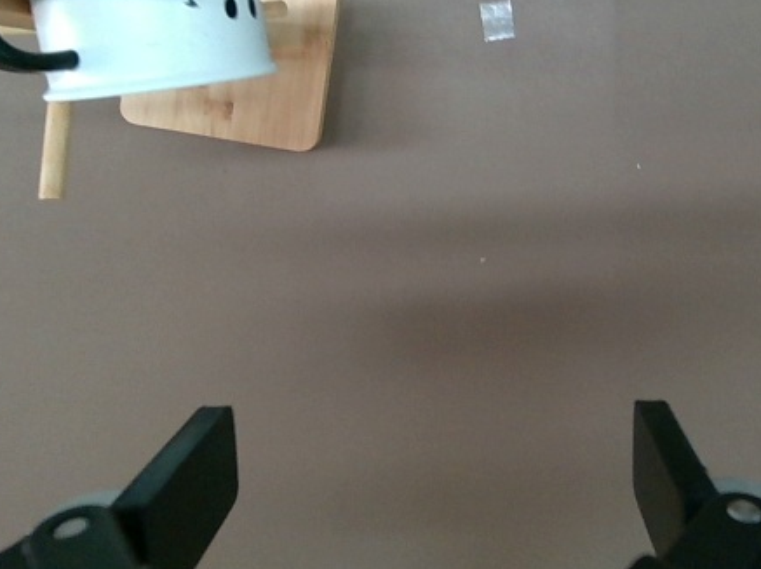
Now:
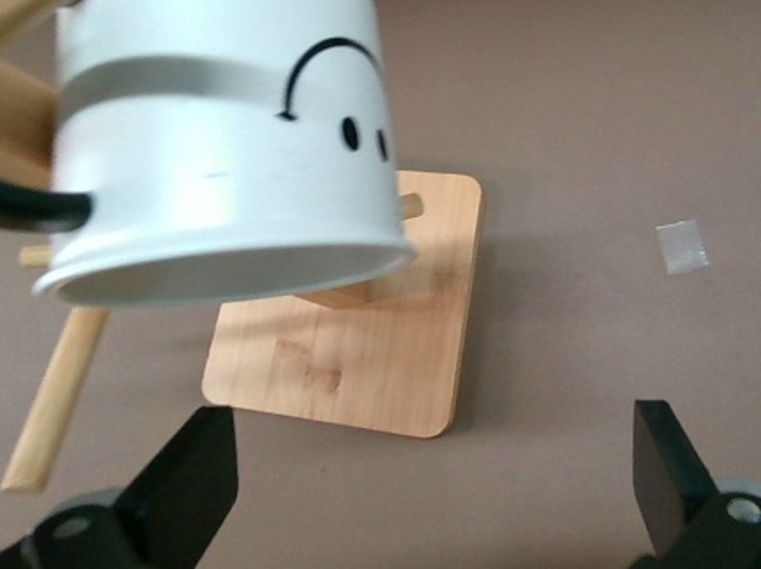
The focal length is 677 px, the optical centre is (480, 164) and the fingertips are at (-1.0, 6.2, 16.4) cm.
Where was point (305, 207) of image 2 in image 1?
[210, 61]
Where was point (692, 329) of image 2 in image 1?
[497, 82]
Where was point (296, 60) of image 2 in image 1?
out of view
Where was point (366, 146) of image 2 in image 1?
[242, 12]
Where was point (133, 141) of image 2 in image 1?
[95, 22]
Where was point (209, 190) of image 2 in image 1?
[150, 53]
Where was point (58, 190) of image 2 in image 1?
[49, 49]
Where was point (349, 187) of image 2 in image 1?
[235, 42]
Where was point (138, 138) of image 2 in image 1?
[98, 20]
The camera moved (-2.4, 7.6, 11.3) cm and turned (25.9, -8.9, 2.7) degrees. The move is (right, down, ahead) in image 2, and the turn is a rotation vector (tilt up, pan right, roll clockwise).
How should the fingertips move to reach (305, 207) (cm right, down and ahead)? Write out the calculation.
Same point in image 1: (210, 61)
Lens distortion: small
Without the rotation = (210, 61) rotated by (-25.9, 8.9, -2.7) degrees = (322, 383)
Parallax in y = 383 − 207 = 176 px
Pixels from centre = 383 − 164 = 219 px
Depth = (focal length × move down − pixels from centre × move ahead) ÷ parallax = (677 × 7.6 − 219 × 11.3) ÷ 176 = (5145.2 − 2474.7) ÷ 176 = 2670.5 ÷ 176 = 15.2 cm
Right of the camera = (x − centre x) × depth ÷ focal length = (305 − 480) × 15.2 ÷ 677 = -3.9 cm
Down from the camera = (y − centre y) × depth ÷ focal length = (207 − 164) × 15.2 ÷ 677 = 1.0 cm
From the fingertips = (right, down, depth) − fingertips = (-3.9, 1.0, 15.2) − (-1.0, 6.2, 16.4) = (-2.9, -5.2, -1.2) cm
Between the fingers? no
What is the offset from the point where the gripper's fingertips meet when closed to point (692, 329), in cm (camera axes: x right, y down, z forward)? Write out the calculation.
Same point in image 1: (497, 82)
Lens distortion: small
Without the rotation = (497, 82) rotated by (-25.9, 8.9, -2.7) degrees = (612, 395)
Parallax in x = 612 − 692 = -80 px
Pixels from centre = 612 − 480 = 132 px
Depth = (focal length × move right − pixels from centre × move ahead) ÷ parallax = (677 × (-2.4) − 132 × 11.3) ÷ (-80) = (-1624.8 − 1491.6) ÷ (-80) = -3116.4 ÷ (-80) = 39.0 cm
Right of the camera = (x − centre x) × depth ÷ focal length = (692 − 480) × 39.0 ÷ 677 = 12.2 cm
Down from the camera = (y − centre y) × depth ÷ focal length = (329 − 164) × 39.0 ÷ 677 = 9.5 cm
From the fingertips = (right, down, depth) − fingertips = (12.2, 9.5, 39.0) − (-1.0, 6.2, 16.4) = (13.2, 3.3, 22.6) cm
Between the fingers? no
